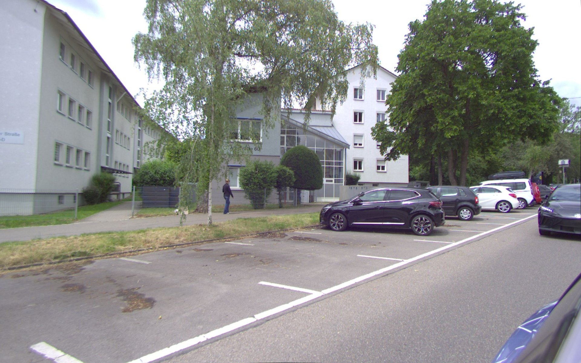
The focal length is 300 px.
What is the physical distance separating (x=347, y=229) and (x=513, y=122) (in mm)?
14806

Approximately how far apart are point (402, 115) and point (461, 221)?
38.6 ft

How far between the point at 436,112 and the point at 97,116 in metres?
23.2

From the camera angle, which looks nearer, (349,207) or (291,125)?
(349,207)

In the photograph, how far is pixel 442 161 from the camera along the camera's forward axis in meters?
42.6

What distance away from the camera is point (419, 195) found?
911 centimetres

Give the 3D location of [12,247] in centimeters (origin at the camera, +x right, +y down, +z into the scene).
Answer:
(-590, 145, 647)

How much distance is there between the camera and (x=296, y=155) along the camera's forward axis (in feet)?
64.6

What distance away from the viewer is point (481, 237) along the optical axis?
825cm

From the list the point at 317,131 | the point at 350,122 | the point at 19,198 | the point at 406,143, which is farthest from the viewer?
the point at 350,122

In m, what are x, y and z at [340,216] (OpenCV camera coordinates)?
(1.78, 1.24, 9.99)

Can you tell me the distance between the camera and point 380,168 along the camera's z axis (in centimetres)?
3668

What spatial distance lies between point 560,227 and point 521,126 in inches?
572

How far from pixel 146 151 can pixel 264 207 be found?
366 inches

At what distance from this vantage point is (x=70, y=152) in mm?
17294

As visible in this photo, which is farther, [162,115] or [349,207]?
[349,207]

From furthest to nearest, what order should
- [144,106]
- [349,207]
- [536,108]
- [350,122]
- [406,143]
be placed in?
[350,122] → [406,143] → [536,108] → [349,207] → [144,106]

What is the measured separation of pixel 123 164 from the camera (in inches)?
1101

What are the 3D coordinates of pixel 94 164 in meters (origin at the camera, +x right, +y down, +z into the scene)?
(-13.19, -0.88, 20.64)

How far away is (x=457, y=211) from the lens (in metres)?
12.8

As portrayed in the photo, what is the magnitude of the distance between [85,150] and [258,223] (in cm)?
1508

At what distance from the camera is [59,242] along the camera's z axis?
7.09m

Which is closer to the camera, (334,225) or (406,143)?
(334,225)
